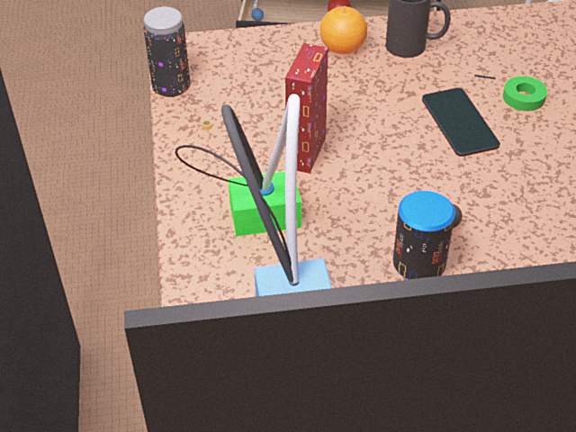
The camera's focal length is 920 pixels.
From the camera, how far is the phone near (460,121) (m)? Round it. Leave out the unit.

1.5

Find the distance between the box near (312,101) and the camera. (Unit: m) Round it. Leave out the unit.

1.3

Please give distance of the jar near (166,51) from the box near (312,101). (Unit: m) Round it. Leave out the unit.

0.3

What's the camera's distance to the can near (423,235) (m)? Round it. Leave out the unit.

1.2

which is deeper the spot at (106,143) or the jar near (166,51)

spot at (106,143)

Compare the depth of the spot at (187,13) and the spot at (561,383). Which is farther?

spot at (187,13)

